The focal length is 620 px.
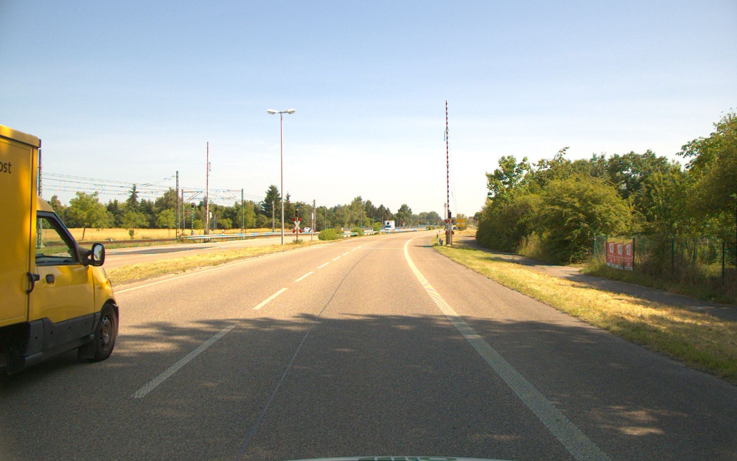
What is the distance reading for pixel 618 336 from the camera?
888 centimetres

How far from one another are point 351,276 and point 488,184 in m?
31.4

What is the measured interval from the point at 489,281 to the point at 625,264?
32.9ft

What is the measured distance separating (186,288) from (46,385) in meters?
9.35

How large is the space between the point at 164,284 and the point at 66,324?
10.4 meters

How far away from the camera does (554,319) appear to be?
34.9 feet

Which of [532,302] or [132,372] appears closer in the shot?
[132,372]

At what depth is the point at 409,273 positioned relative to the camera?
2083cm

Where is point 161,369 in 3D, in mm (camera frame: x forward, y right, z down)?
(6553, -2255, 1442)

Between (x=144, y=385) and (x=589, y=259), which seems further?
(x=589, y=259)

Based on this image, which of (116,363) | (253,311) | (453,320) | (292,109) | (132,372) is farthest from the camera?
(292,109)

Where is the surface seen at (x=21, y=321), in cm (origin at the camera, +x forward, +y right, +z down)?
(517, -294, 76)

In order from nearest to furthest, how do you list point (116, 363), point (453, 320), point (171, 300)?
point (116, 363) < point (453, 320) < point (171, 300)

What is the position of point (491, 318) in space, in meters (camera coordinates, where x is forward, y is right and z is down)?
(10.52, 1.98, 1.48)

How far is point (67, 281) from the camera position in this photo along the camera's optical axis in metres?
6.11

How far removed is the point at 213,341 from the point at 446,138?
154 feet

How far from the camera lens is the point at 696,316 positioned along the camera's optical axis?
12.5 metres

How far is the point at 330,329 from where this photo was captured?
9.28m

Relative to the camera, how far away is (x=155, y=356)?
7270 millimetres

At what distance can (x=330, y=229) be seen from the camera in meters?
73.9

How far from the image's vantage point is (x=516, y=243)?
47698mm

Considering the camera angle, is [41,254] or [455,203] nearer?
[41,254]

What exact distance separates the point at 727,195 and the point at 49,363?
19481 millimetres
